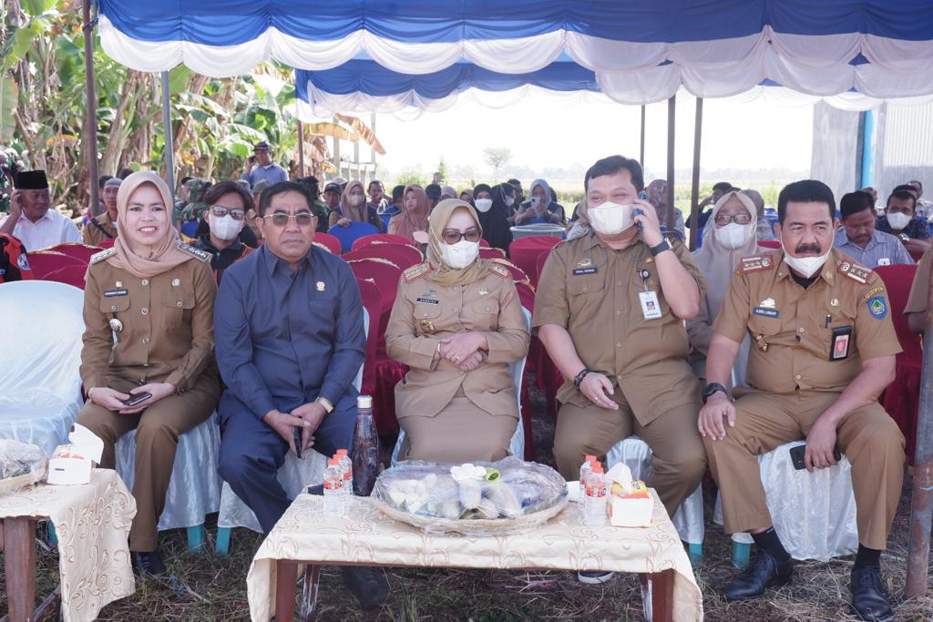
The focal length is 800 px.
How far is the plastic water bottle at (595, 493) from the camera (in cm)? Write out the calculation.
Edge pixels: (590, 461), (594, 526)
True size ≈ 17.5 cm
Apparent size = √((594 - 590)² + (526 - 461)²) = 65 px
Depth = focal length · true size / apparent size = 800 · 17.5 / 65 = 215.4 cm
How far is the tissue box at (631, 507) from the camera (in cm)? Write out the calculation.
Edge pixels: (632, 481), (632, 527)
True size ≈ 12.5 cm
Apparent size = 527 - 481 = 46 px
Depth = focal length · true size / apparent size = 800 · 12.5 / 46 = 217.4 cm
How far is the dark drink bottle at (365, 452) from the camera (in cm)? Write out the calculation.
Edge pixels: (365, 395), (368, 496)
True size ≈ 31.9 cm
Apparent size = √((368 - 365)² + (496 - 395)²) = 101 px
Depth = focal length · true size / apparent size = 800 · 31.9 / 101 = 252.7 cm
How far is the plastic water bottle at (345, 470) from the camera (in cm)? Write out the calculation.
Edge pixels: (340, 449), (351, 494)
True size ≈ 13.7 cm
Apparent size = √((351 - 340)² + (494 - 449)²) = 46 px
Depth = focal length · true size / apparent size = 800 · 13.7 / 46 = 238.3 cm
